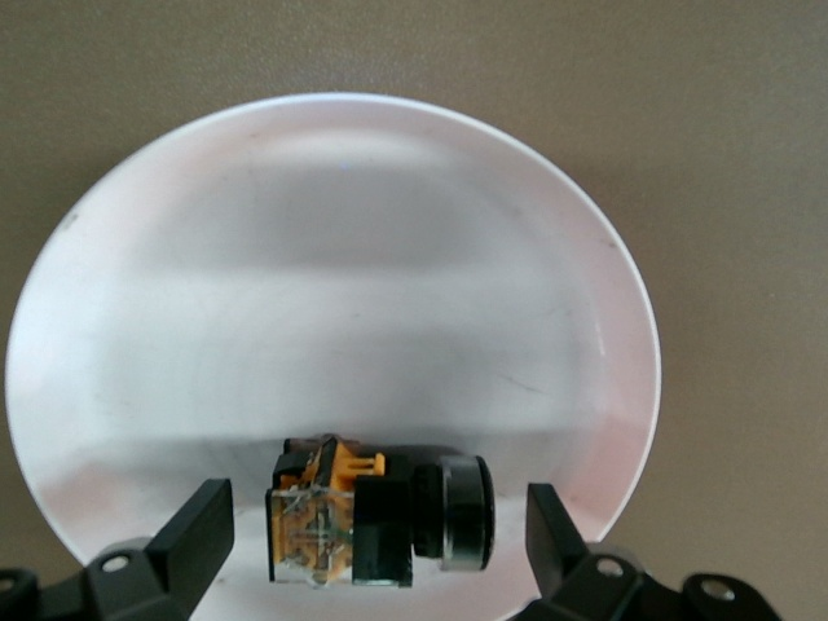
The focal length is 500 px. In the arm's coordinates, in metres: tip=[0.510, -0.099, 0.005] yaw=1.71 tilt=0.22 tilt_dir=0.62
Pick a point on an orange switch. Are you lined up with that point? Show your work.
Orange switch: pixel (374, 525)
Going straight down, the gripper lands at: (384, 494)
Error right in the image ≈ -0.003 m
Error up in the image ≈ 0.005 m (measured in the arm's xy plane; from this camera angle, the point appears below the landing spot)
Image right, in the arm's axes = (cos(yaw), sin(yaw)) = (cos(1.71), sin(1.71)) = (-0.139, 0.990)
Image up, in the arm's axes = (-sin(yaw), cos(yaw)) = (-0.990, -0.139)
Move = error right × image right + error up × image up = -0.003 × (-0.139, 0.990) + 0.005 × (-0.990, -0.139) = (-0.005, -0.004) m
Goal = tip + move = (0.510, -0.099) + (-0.005, -0.004) = (0.505, -0.103) m
Length of the move = √((-0.005)² + (-0.004)²) = 0.006 m
Lined up (within 0.02 m)? 0.006 < 0.02, so yes
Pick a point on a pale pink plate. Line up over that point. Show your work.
Pale pink plate: pixel (338, 259)
Going straight down, the gripper lands at: (384, 494)
Error right in the image ≈ -0.010 m
Error up in the image ≈ 0.077 m
Image right, in the arm's axes = (cos(yaw), sin(yaw)) = (cos(1.71), sin(1.71)) = (-0.139, 0.990)
Image up, in the arm's axes = (-sin(yaw), cos(yaw)) = (-0.990, -0.139)
Move = error right × image right + error up × image up = -0.010 × (-0.139, 0.990) + 0.077 × (-0.990, -0.139) = (-0.075, -0.021) m
Goal = tip + move = (0.510, -0.099) + (-0.075, -0.021) = (0.435, -0.120) m
Length of the move = √((-0.075)² + (-0.021)²) = 0.078 m
Already lined up (within 0.02 m)? 0.078 ≥ 0.02, so no
